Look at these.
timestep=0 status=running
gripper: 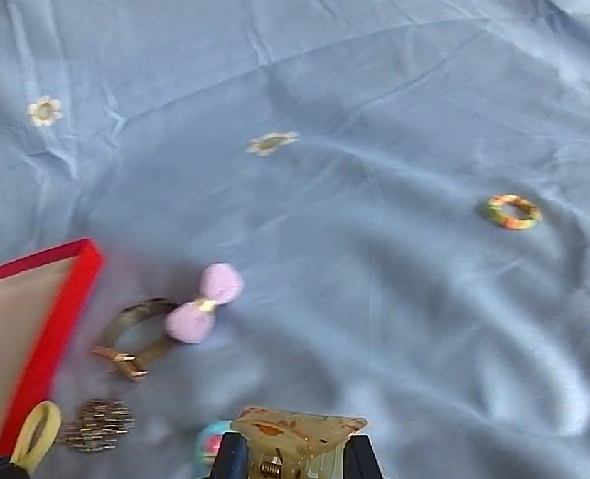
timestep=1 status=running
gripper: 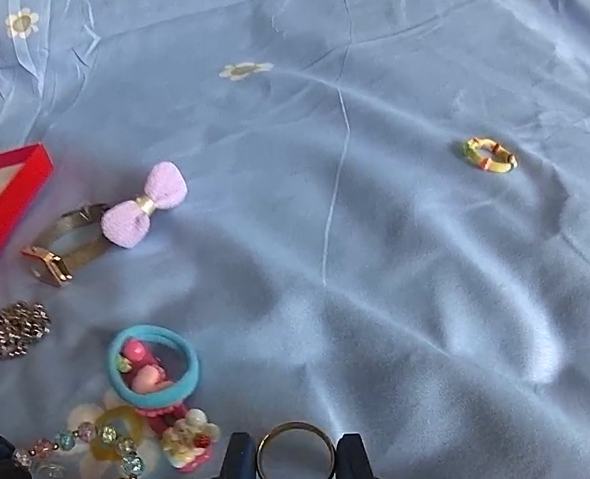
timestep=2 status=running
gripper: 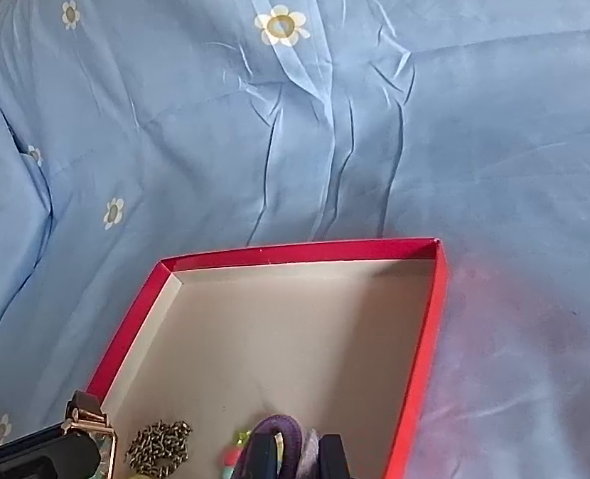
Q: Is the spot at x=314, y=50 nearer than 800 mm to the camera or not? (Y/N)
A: Y
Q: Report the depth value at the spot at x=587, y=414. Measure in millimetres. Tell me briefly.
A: Roughly 139 mm.
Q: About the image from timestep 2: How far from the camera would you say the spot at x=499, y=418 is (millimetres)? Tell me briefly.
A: It's about 162 mm away.
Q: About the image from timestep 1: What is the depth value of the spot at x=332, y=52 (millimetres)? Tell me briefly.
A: Around 347 mm.
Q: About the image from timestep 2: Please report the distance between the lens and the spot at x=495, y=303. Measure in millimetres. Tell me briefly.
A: Roughly 201 mm from the viewpoint.
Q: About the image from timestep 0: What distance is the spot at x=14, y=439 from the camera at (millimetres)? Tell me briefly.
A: It's roughly 208 mm from the lens.
